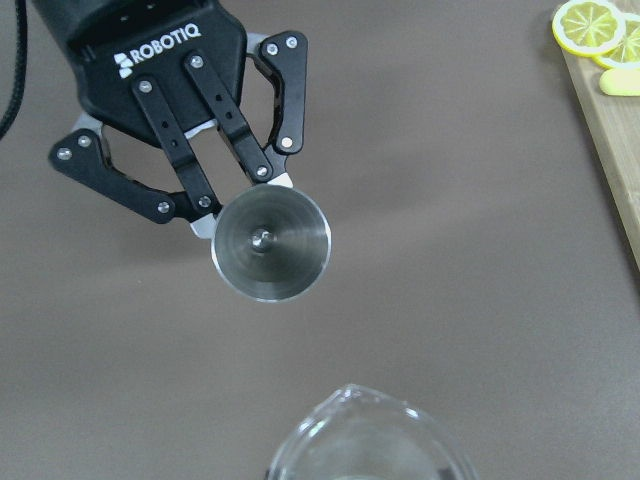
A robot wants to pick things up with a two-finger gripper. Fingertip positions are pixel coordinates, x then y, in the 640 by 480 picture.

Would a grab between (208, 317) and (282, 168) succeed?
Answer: Yes

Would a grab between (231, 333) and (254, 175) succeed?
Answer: Yes

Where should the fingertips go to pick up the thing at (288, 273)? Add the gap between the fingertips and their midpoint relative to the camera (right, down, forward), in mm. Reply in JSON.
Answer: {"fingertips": [[214, 302], [341, 207]], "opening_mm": 72, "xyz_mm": [-19, 7, 211]}

